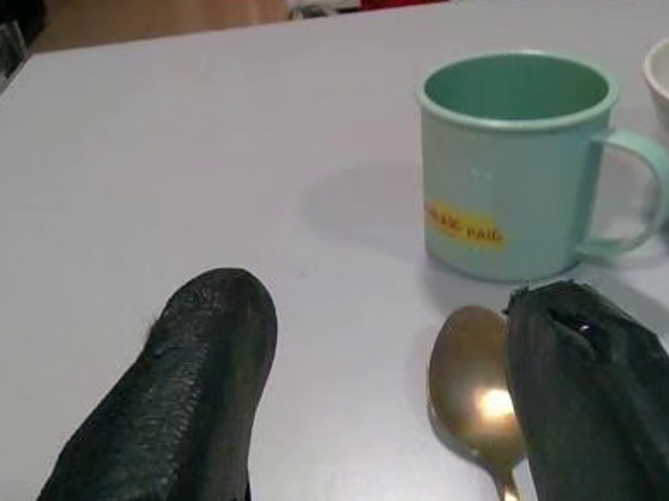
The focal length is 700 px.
Q: How far does the camera sit from the spot at pixel column 372, row 356 in cm?
A: approximately 28.0 centimeters
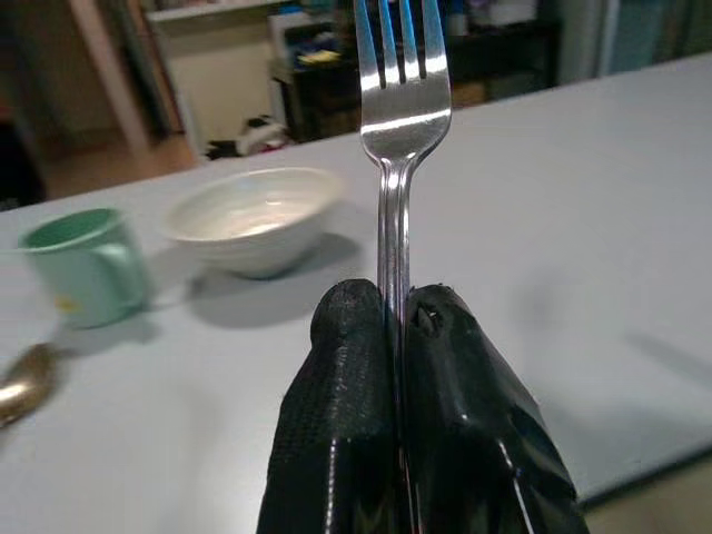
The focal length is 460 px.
Q: How far does the camera sit from the spot at pixel column 547, row 361 in cm?
A: approximately 27.2 centimeters
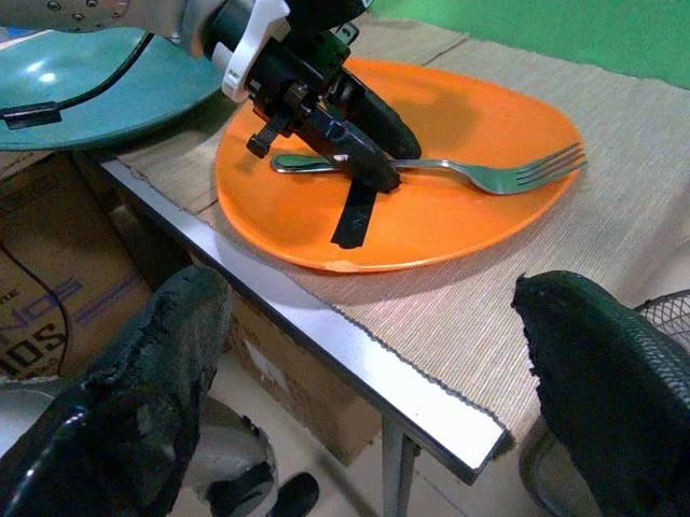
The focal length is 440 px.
Q: How far does the camera sit from the spot at pixel column 155, row 345 in cm?
A: approximately 7.0 centimeters
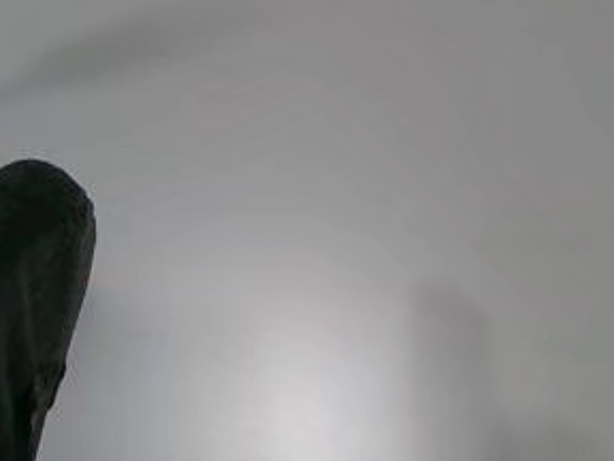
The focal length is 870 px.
Q: How far does the camera sit from the spot at pixel column 54, row 257 in cm?
A: approximately 9.0 centimeters
